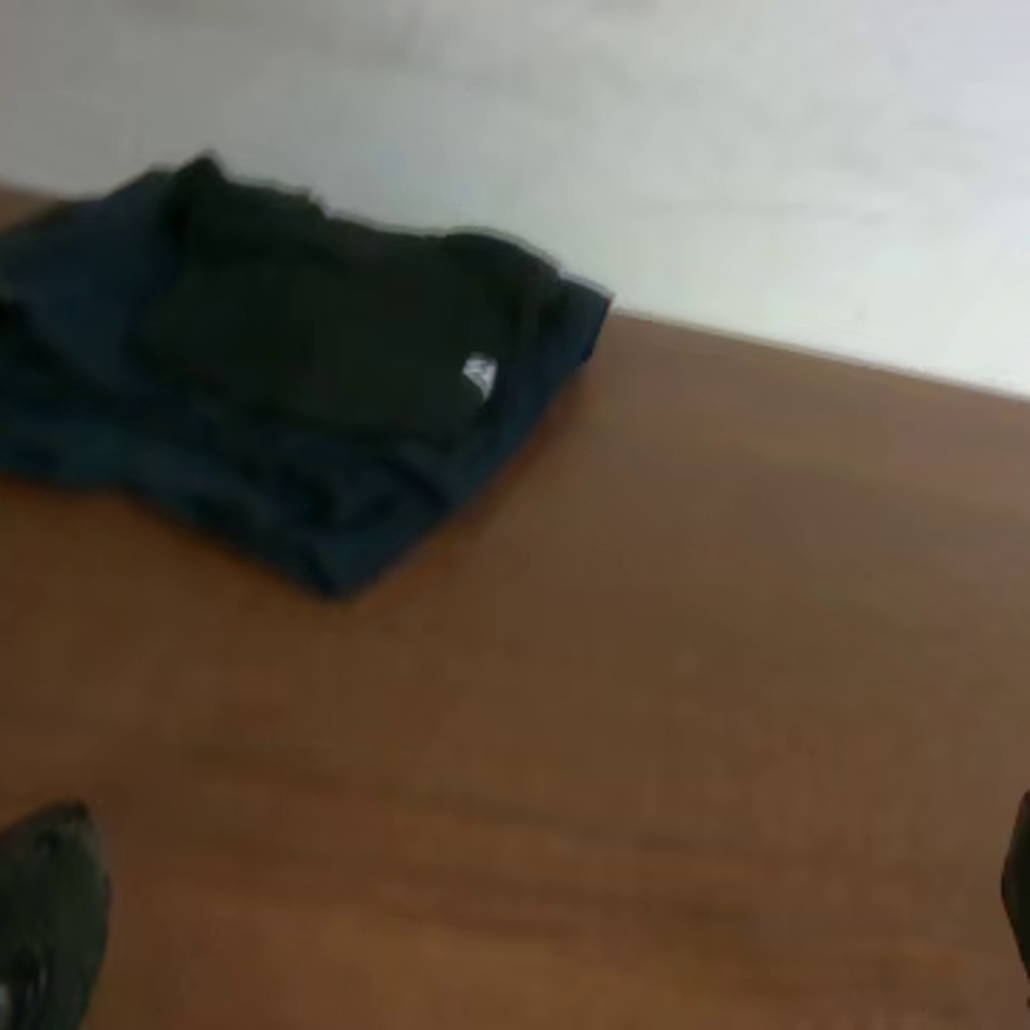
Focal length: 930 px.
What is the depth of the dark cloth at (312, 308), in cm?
40.5
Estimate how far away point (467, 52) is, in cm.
51.7
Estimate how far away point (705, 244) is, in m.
0.563
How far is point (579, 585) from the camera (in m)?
0.365
